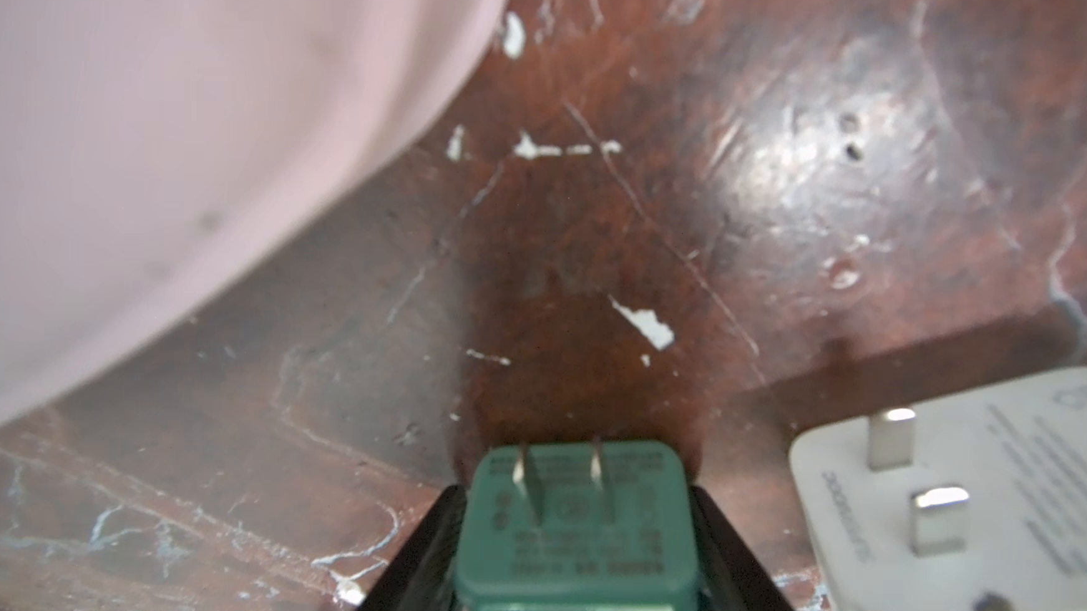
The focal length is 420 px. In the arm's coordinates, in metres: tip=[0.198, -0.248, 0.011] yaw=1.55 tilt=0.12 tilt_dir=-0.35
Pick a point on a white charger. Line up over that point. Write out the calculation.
White charger: pixel (993, 505)
Spot straight below the gripper: (578, 492)
Error right in the image ~ 0.064 m
Error up in the image ~ 0.031 m, ignoring height (the point only appears below the landing spot because of the viewpoint)
Image right, in the arm's axes = (cos(yaw), sin(yaw)) = (cos(1.55), sin(1.55)) = (0.021, 1.000)
Image up, in the arm's axes = (-sin(yaw), cos(yaw)) = (-1.000, 0.021)
Move = error right * image right + error up * image up = 0.064 * (0.021, 1.000) + 0.031 * (-1.000, 0.021) = (-0.030, 0.065) m
New position = tip + move = (0.198, -0.248) + (-0.030, 0.065) = (0.168, -0.183) m
Distance to move = sqrt((-0.030)**2 + 0.065**2) = 0.072 m
Already lined up (within 0.02 m)? 0.072 >= 0.02, so no
